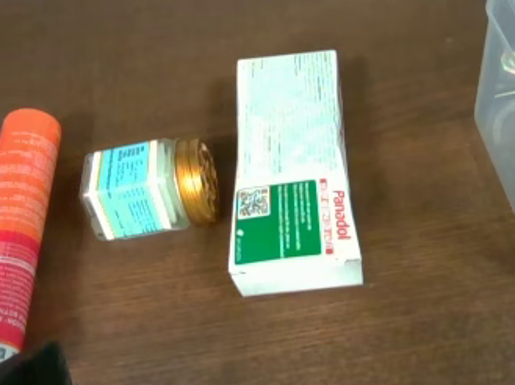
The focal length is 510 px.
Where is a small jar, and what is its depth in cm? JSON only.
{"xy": [151, 182], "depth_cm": 21.2}
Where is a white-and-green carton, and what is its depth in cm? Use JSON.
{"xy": [293, 248], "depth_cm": 19.8}
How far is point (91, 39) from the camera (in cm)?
32.9
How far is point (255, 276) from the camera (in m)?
0.201
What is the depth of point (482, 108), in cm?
24.7
